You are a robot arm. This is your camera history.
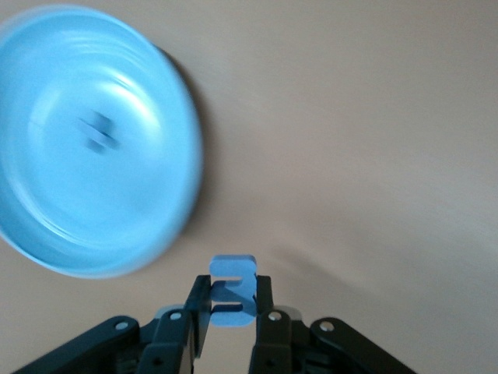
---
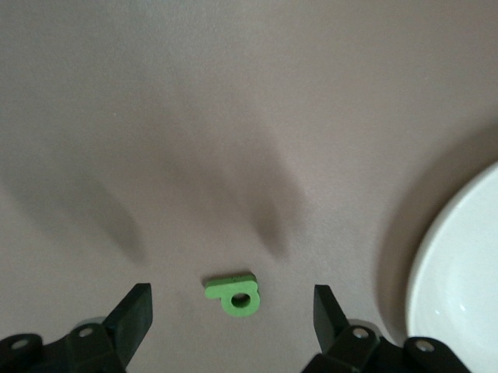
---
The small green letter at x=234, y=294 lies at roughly 17.8 cm from the camera.
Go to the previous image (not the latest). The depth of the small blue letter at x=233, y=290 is 14.6 cm.
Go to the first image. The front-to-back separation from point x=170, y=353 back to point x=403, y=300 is 13.2 cm.
